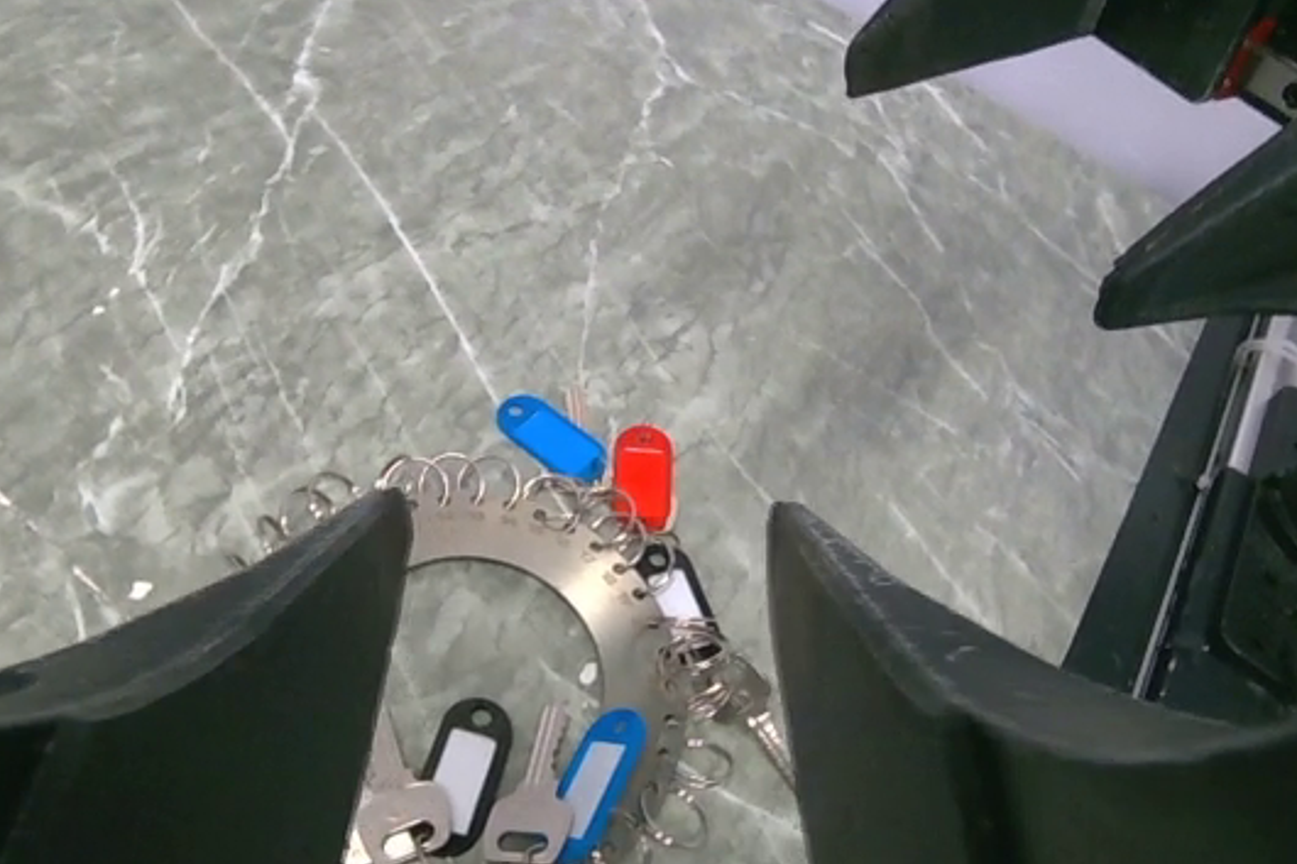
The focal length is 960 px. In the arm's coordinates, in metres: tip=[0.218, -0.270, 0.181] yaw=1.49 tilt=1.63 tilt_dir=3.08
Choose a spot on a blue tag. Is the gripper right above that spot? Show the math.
Blue tag: pixel (524, 417)
Spot straight below the gripper: (464, 856)
Error right in the picture ≈ 0.002 m
Error up in the picture ≈ 0.160 m
Picture right, in the arm's axes = (cos(yaw), sin(yaw)) = (cos(1.49), sin(1.49)) = (0.081, 0.997)
Picture up, in the arm's axes = (-sin(yaw), cos(yaw)) = (-0.997, 0.081)
Move = error right × picture right + error up × picture up = 0.002 × (0.081, 0.997) + 0.160 × (-0.997, 0.081) = (-0.159, 0.015) m
Goal = tip + move = (0.218, -0.270) + (-0.159, 0.015) = (0.059, -0.255) m
Distance to move = √((-0.159)² + 0.015²) = 0.160 m
Lined up (within 0.02 m)? 0.160 ≥ 0.02, so no
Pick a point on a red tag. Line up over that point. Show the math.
Red tag: pixel (644, 454)
Spot straight below the gripper: (464, 856)
Error right in the picture ≈ 0.049 m
Error up in the picture ≈ 0.148 m
Picture right, in the arm's axes = (cos(yaw), sin(yaw)) = (cos(1.49), sin(1.49)) = (0.081, 0.997)
Picture up, in the arm's axes = (-sin(yaw), cos(yaw)) = (-0.997, 0.081)
Move = error right × picture right + error up × picture up = 0.049 × (0.081, 0.997) + 0.148 × (-0.997, 0.081) = (-0.144, 0.061) m
Goal = tip + move = (0.218, -0.270) + (-0.144, 0.061) = (0.074, -0.209) m
Distance to move = √((-0.144)² + 0.061²) = 0.156 m
Already lined up (within 0.02 m)? 0.156 ≥ 0.02, so no
